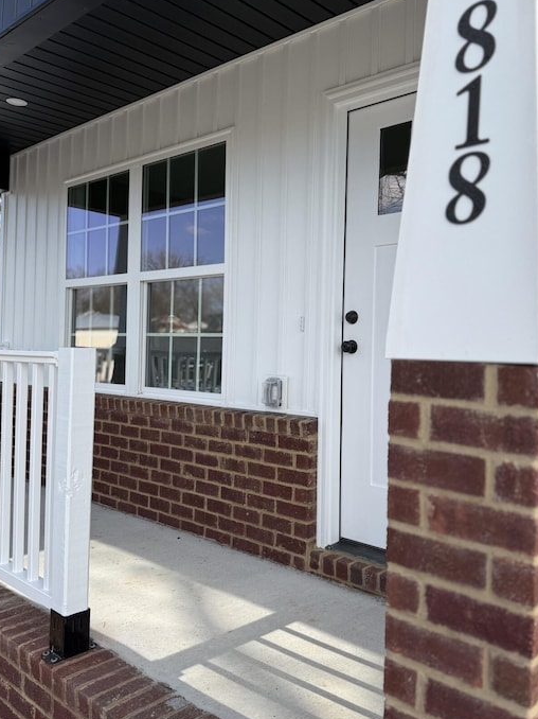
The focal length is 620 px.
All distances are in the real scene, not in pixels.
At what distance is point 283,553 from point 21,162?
170 inches

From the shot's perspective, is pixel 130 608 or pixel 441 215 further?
pixel 130 608

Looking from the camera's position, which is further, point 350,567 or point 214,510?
point 214,510

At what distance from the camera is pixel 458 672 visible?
1169mm

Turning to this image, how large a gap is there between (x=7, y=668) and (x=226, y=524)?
4.52ft

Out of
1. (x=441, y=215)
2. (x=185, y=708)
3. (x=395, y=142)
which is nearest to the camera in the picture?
(x=441, y=215)

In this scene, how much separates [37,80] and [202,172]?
1217 millimetres

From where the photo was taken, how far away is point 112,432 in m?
4.33

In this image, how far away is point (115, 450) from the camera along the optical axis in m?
4.29

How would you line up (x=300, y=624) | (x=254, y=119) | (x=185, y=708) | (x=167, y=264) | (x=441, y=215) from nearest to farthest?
(x=441, y=215) → (x=185, y=708) → (x=300, y=624) → (x=254, y=119) → (x=167, y=264)

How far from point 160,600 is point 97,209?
3.21m

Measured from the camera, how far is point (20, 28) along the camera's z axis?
2.81 meters

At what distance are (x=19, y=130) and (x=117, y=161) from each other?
3.62 feet

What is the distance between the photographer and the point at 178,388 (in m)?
4.13

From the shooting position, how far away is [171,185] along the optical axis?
4.20 meters

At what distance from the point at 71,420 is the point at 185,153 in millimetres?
2492

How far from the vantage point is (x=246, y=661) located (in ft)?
7.31

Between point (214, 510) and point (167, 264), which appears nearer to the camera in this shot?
point (214, 510)

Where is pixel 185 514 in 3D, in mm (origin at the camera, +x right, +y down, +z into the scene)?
(-500, 932, 3757)

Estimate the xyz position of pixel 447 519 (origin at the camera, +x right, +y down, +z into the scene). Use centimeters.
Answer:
(34, 30, 119)

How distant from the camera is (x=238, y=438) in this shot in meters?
3.45

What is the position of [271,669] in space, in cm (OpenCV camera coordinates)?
(1, 107, 217)

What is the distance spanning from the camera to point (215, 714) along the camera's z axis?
1896 millimetres
